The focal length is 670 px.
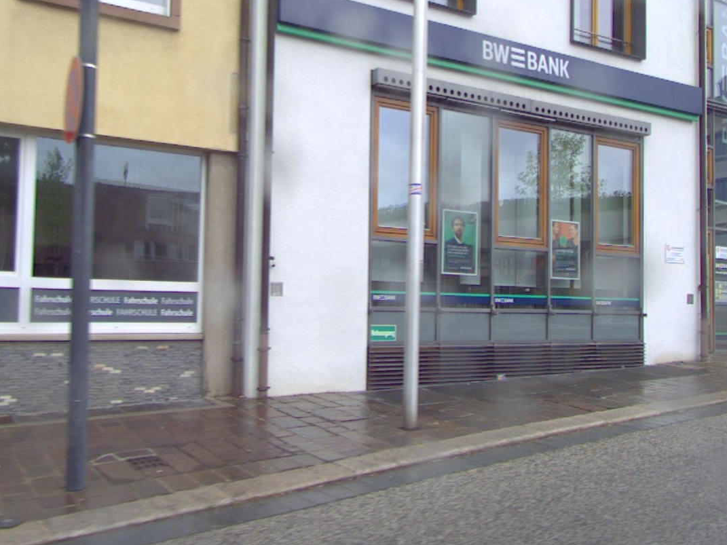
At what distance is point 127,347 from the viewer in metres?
7.26

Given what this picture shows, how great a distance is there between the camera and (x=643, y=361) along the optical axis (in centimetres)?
1106

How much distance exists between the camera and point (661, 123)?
38.7 ft

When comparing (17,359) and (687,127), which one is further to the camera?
(687,127)

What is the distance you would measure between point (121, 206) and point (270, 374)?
234 inches

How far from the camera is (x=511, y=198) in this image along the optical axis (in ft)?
34.7

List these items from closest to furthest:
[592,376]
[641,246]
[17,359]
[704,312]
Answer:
1. [17,359]
2. [592,376]
3. [641,246]
4. [704,312]

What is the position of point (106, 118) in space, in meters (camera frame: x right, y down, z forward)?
(-2.82, -1.62, 7.04)

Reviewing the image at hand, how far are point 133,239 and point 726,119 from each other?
12.0 metres

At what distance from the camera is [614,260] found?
38.7 feet

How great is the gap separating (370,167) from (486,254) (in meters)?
2.24

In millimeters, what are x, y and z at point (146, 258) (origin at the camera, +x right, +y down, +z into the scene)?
(-3534, -217, 10513)

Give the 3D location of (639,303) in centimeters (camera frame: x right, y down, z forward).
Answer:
(447, 49, 1146)

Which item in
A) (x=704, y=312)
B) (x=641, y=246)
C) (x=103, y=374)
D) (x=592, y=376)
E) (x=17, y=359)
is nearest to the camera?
(x=17, y=359)

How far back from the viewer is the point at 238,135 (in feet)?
25.8

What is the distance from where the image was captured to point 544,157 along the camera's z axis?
34.0 feet

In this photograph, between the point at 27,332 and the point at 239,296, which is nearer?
the point at 27,332

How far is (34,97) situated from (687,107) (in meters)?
10.4

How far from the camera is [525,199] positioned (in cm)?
1072

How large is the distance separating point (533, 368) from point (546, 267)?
1.53 m

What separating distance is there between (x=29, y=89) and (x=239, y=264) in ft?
9.57

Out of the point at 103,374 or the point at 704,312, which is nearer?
the point at 103,374

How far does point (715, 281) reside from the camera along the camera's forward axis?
13.7 meters
